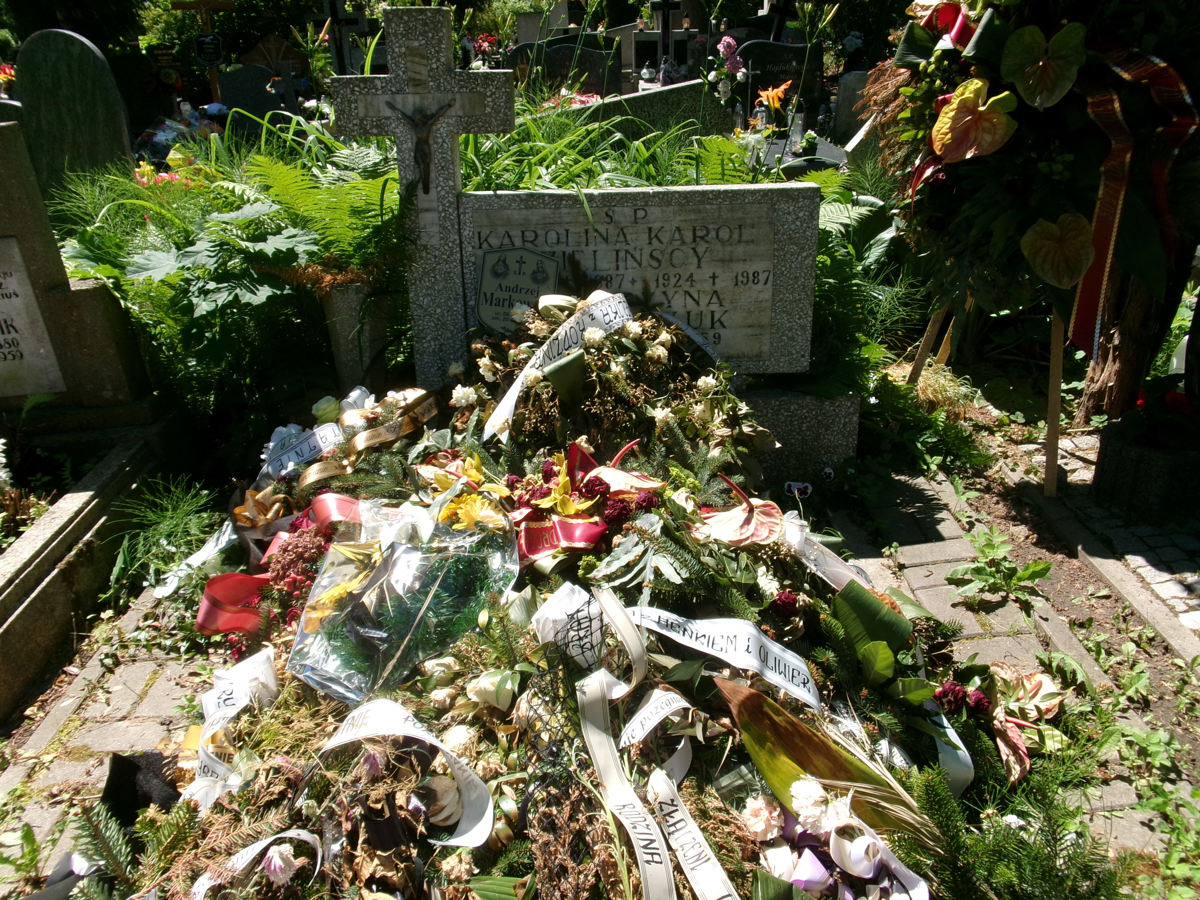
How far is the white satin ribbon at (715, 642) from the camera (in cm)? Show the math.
Edge pixels: (625, 609), (820, 703)
Physical span ≈ 39.0 cm
Span in pixels = sqrt((820 - 625)^2 + (703 - 609)^2) = 216 px
Focal length ≈ 970 px
Depth = focal length * physical span / span in pixels = 970 * 39.0 / 216 = 175.1 cm
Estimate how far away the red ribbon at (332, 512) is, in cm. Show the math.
Edge pixels: (310, 509), (359, 509)
Physical span ≈ 11.5 cm
Span in pixels = 359 - 310 = 49 px
Depth = focal length * physical span / span in pixels = 970 * 11.5 / 49 = 227.7 cm
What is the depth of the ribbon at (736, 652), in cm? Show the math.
Edge pixels: (627, 608), (819, 700)
Physical span ≈ 38.5 cm
Span in pixels = sqrt((819 - 627)^2 + (700 - 608)^2) = 213 px
Depth = focal length * physical span / span in pixels = 970 * 38.5 / 213 = 175.3 cm
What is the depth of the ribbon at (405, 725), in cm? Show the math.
Edge pixels: (346, 718), (491, 829)
Physical span ≈ 28.3 cm
Span in pixels = sqrt((491 - 346)^2 + (829 - 718)^2) = 183 px
Depth = focal length * physical span / span in pixels = 970 * 28.3 / 183 = 150.0 cm
